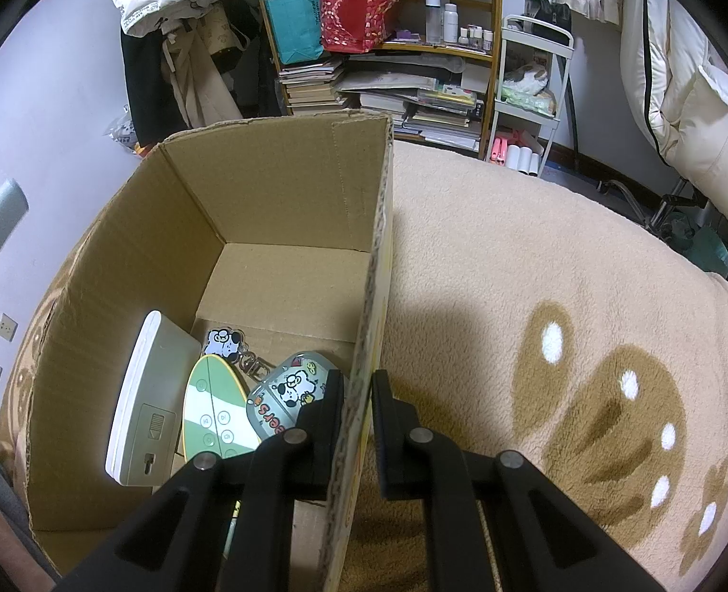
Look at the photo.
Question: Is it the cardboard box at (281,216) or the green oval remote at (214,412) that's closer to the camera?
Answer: The green oval remote.

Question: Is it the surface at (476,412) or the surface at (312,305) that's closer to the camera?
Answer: The surface at (476,412).

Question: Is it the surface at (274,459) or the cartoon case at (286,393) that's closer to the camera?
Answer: The surface at (274,459).

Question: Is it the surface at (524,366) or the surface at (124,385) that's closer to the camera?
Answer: The surface at (124,385).

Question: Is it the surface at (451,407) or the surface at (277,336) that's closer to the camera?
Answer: The surface at (451,407).

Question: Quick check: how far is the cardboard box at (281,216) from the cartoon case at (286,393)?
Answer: roughly 11.3 cm

